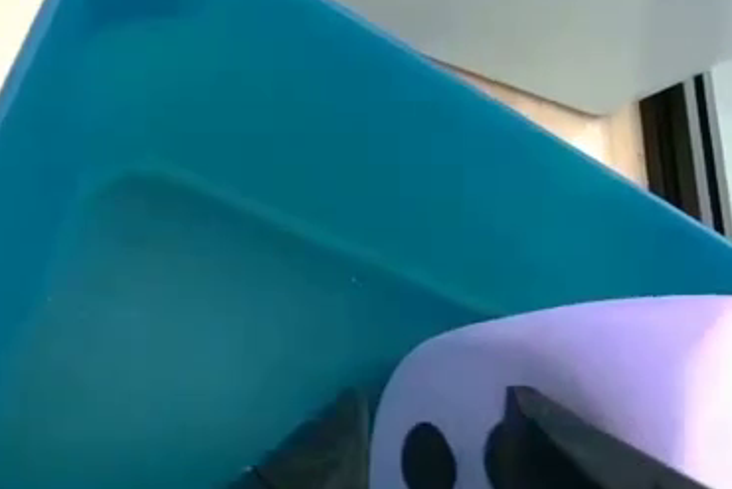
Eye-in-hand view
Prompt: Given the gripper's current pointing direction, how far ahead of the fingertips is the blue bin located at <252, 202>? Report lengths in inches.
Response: 2.3in or so.

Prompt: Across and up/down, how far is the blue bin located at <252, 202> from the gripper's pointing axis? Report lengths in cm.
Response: You'd move 3.9cm left and 2.4cm up.

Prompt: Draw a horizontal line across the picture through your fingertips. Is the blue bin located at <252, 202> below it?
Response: No.

